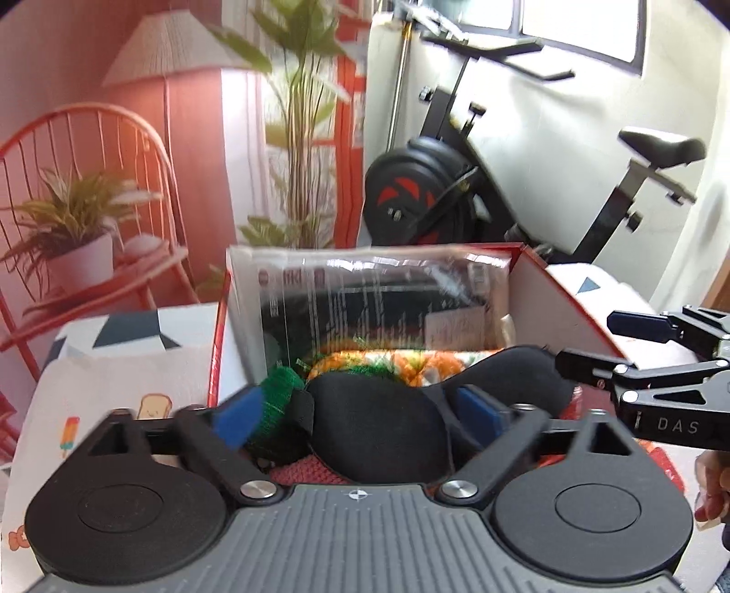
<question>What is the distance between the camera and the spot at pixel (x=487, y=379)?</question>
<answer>213 mm.</answer>
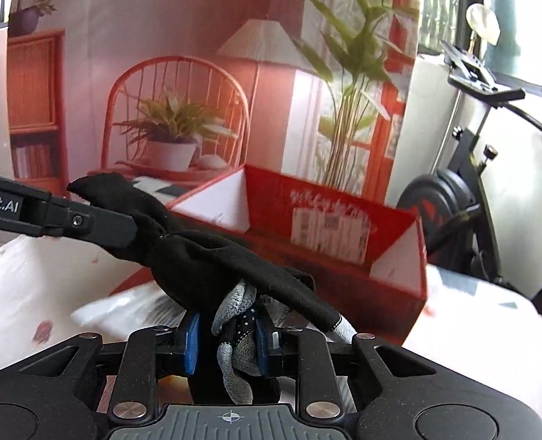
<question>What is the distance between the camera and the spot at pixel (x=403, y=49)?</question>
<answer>886 mm.</answer>
